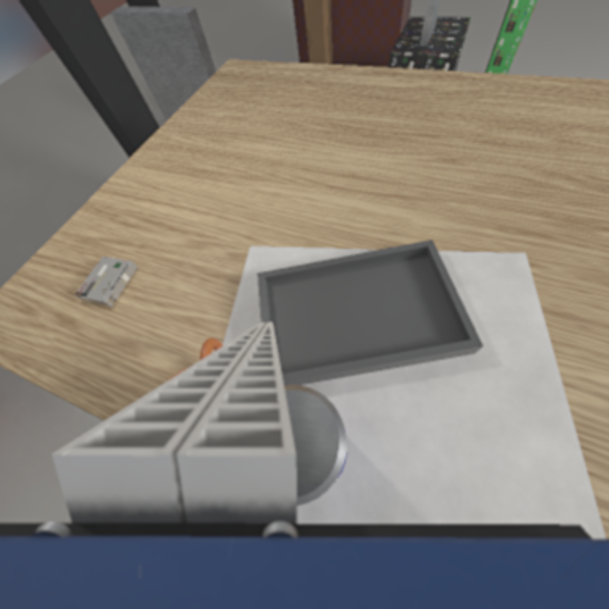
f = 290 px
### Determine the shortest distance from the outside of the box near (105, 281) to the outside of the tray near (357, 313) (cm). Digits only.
19

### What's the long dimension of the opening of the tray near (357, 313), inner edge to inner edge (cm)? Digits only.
20

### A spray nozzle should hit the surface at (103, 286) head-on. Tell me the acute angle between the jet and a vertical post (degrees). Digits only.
1

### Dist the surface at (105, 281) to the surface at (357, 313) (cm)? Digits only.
34

